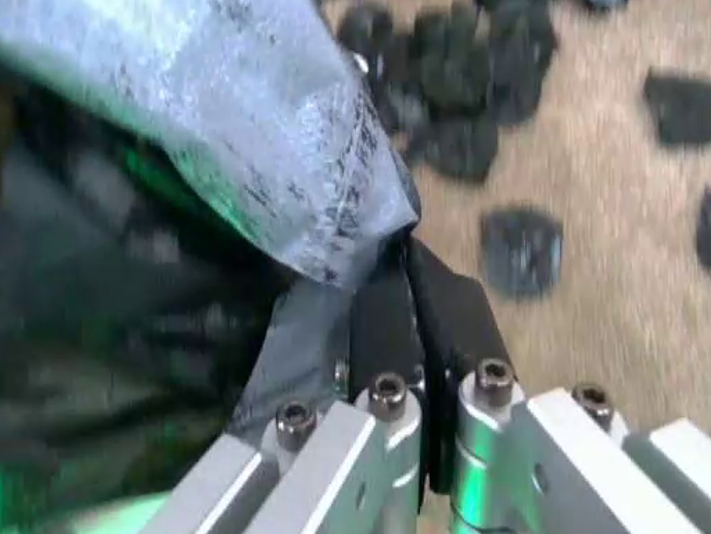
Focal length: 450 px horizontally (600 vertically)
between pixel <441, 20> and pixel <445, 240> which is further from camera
Pixel <441, 20>.
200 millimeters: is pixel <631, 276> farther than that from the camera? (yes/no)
Yes.
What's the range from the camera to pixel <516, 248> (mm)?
353 millimeters.
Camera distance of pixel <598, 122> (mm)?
374 millimeters.
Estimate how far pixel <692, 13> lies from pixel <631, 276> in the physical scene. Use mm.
209 millimeters.
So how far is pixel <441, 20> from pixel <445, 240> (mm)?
185 millimeters.
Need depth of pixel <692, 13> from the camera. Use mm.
389 millimeters.
